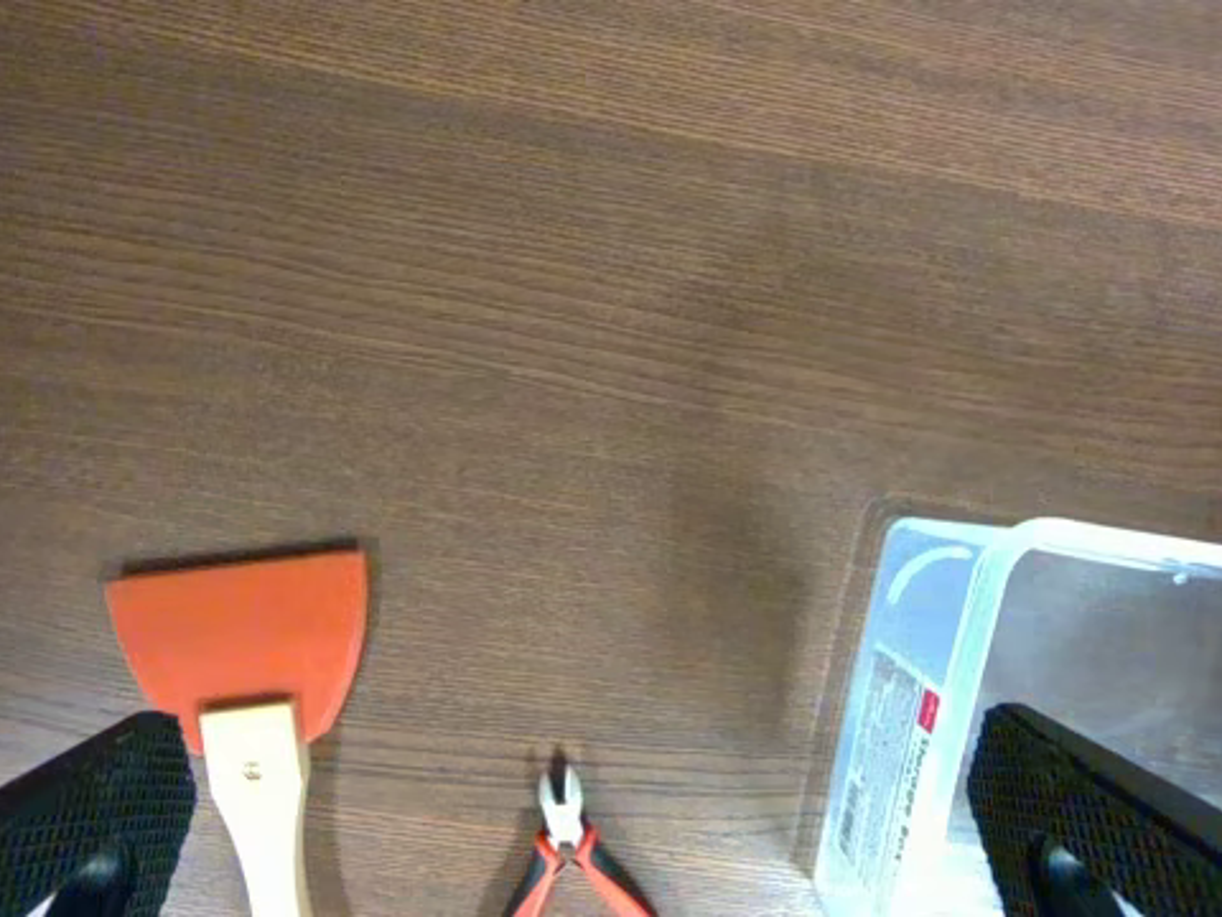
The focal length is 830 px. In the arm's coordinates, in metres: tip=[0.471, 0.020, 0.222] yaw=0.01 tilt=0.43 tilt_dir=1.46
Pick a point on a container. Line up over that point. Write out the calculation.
Container: at (1177, 640)
Spot straight below the gripper: (554, 528)
Gap right in the picture ≈ 0.263 m
Gap up in the picture ≈ -0.048 m
Picture right, in the arm's axes = (cos(yaw), sin(yaw)) = (cos(0.01), sin(0.01)) = (1.000, 0.010)
Picture up, in the arm's axes = (-sin(yaw), cos(yaw)) = (-0.010, 1.000)
Move = gap right * picture right + gap up * picture up = 0.263 * (1.000, 0.010) + (-0.048) * (-0.010, 1.000) = (0.263, -0.045) m
Target = tip + move = (0.471, 0.020) + (0.263, -0.045) = (0.734, -0.025) m
Length of the move = sqrt(0.263^2 + (-0.045)^2) = 0.267 m
Lined up before moving (within 0.02 m)? 0.267 >= 0.02, so no
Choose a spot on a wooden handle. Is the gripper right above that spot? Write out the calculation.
Wooden handle: at (255, 747)
Spot straight below the gripper: (554, 528)
Gap right in the picture ≈ -0.112 m
Gap up in the picture ≈ -0.081 m
Picture right, in the arm's axes = (cos(yaw), sin(yaw)) = (cos(0.01), sin(0.01)) = (1.000, 0.010)
Picture up, in the arm's axes = (-sin(yaw), cos(yaw)) = (-0.010, 1.000)
Move = gap right * picture right + gap up * picture up = -0.112 * (1.000, 0.010) + (-0.081) * (-0.010, 1.000) = (-0.111, -0.082) m
Target = tip + move = (0.471, 0.020) + (-0.111, -0.082) = (0.360, -0.062) m
Length of the move = sqrt((-0.111)^2 + (-0.082)^2) = 0.138 m
Lined up (within 0.02 m)? 0.138 >= 0.02, so no
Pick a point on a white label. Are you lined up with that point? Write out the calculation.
White label: at (899, 704)
Spot straight below the gripper: (554, 528)
Gap right in the picture ≈ 0.118 m
Gap up in the picture ≈ -0.055 m
Picture right, in the arm's axes = (cos(yaw), sin(yaw)) = (cos(0.01), sin(0.01)) = (1.000, 0.010)
Picture up, in the arm's axes = (-sin(yaw), cos(yaw)) = (-0.010, 1.000)
Move = gap right * picture right + gap up * picture up = 0.118 * (1.000, 0.010) + (-0.055) * (-0.010, 1.000) = (0.119, -0.054) m
Target = tip + move = (0.471, 0.020) + (0.119, -0.054) = (0.590, -0.034) m
Length of the move = sqrt(0.119^2 + (-0.054)^2) = 0.131 m
Lined up (within 0.02 m)? 0.131 >= 0.02, so no
